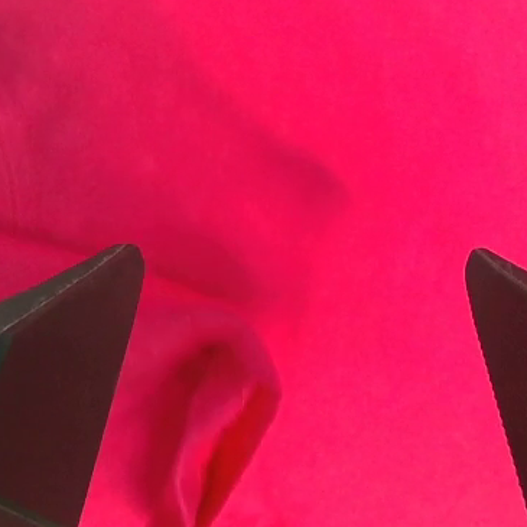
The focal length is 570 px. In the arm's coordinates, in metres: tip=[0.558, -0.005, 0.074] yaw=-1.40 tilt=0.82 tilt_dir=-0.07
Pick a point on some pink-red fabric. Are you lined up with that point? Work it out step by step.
Pink-red fabric: pixel (311, 70)
Spot straight below the gripper: (264, 230)
Gap right in the image ≈ 0.016 m
Gap up in the image ≈ 0.056 m
Image right, in the arm's axes = (cos(yaw), sin(yaw)) = (cos(-1.40), sin(-1.40)) = (0.170, -0.985)
Image up, in the arm's axes = (-sin(yaw), cos(yaw)) = (0.985, 0.170)
Move = gap right * image right + gap up * image up = 0.016 * (0.170, -0.985) + 0.056 * (0.985, 0.170) = (0.058, -0.006) m
New position = tip + move = (0.558, -0.005) + (0.058, -0.006) = (0.616, -0.011) m
Length of the move = sqrt(0.058^2 + (-0.006)^2) = 0.058 m
Lined up (within 0.02 m)? 0.058 >= 0.02, so no
